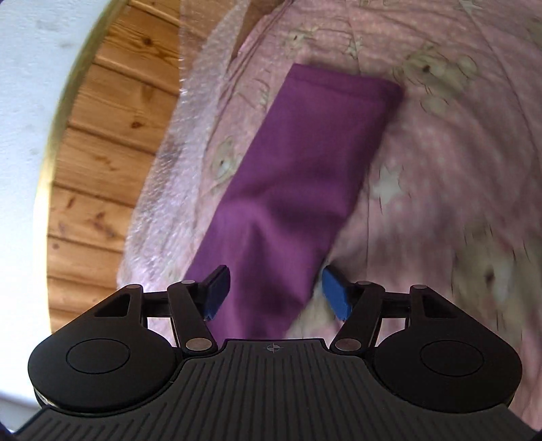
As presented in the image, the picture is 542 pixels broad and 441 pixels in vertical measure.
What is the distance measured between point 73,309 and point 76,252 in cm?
13.8

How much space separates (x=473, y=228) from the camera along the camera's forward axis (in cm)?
10.1

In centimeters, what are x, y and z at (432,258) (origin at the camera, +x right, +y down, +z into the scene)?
(8.4, 1.8, 11.5)

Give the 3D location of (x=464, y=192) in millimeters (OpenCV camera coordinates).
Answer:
(102, -17, 108)

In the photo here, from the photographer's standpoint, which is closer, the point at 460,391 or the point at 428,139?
the point at 460,391

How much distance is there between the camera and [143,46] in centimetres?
21.2

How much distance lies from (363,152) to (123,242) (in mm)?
350

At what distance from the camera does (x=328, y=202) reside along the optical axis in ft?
0.512

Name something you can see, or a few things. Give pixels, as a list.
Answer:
- garment (298,176)

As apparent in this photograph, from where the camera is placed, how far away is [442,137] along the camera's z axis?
0.122m

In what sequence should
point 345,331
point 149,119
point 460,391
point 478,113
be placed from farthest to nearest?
point 149,119, point 478,113, point 345,331, point 460,391

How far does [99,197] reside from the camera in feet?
0.927

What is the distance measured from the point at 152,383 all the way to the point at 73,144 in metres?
0.326

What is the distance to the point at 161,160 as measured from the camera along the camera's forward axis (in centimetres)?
31.4

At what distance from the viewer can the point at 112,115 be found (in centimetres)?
24.0

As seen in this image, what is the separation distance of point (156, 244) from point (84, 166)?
15.4cm

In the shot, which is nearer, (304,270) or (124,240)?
(304,270)

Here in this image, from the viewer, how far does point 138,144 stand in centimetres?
27.7
